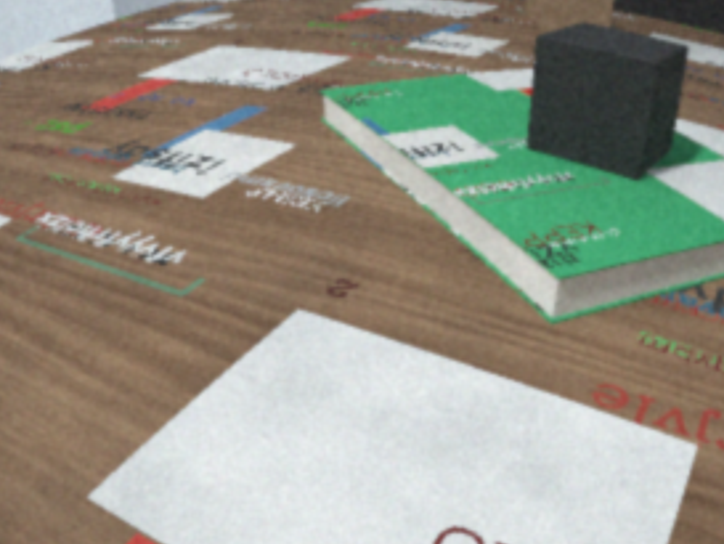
Would you say the cube at <605, 96> or point <706, 298> is farther from the camera?
1: point <706, 298>
2: the cube at <605, 96>

2

Quick one: depth of point <242, 526>?
1: 10.9cm
2: 5.5cm
3: 15.5cm
4: 7.8cm

3

Give the 3D distance separating the cube at <605, 96> and the book at <560, 205>.
1: 3.1cm
2: 5.4cm

2

What depth would a depth sensor at the camera report for the book at <560, 205>?
1: 25.6cm
2: 60.5cm
3: 39.3cm
4: 93.1cm

1

